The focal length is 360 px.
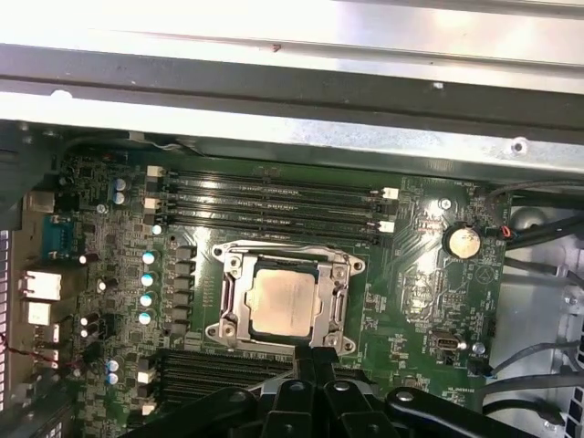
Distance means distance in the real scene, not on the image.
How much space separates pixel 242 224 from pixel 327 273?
6.5 cm

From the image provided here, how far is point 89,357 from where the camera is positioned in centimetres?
24.6

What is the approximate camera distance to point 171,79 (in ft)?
0.294

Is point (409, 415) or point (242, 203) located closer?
point (409, 415)

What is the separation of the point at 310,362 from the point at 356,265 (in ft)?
0.381

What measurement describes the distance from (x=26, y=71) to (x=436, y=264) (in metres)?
0.234

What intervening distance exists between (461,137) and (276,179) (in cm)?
16.0

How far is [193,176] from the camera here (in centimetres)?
24.3

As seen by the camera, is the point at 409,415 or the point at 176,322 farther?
the point at 176,322

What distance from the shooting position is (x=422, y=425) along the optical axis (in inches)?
4.02

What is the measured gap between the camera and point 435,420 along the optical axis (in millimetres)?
99

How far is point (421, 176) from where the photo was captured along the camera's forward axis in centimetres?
23.2

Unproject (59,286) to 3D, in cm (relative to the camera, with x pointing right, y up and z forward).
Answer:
(-14.3, -3.8, 22.3)

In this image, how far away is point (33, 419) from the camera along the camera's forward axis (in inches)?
9.12

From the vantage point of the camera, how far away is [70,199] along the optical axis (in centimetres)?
24.0

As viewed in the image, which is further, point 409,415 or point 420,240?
point 420,240

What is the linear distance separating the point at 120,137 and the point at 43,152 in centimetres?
4.3

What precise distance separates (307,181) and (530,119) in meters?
0.160

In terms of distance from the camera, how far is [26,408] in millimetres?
235

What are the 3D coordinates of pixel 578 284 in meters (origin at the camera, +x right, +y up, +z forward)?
(0.200, -0.042, 0.248)

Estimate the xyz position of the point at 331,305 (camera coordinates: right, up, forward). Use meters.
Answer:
(0.027, -0.054, 0.240)
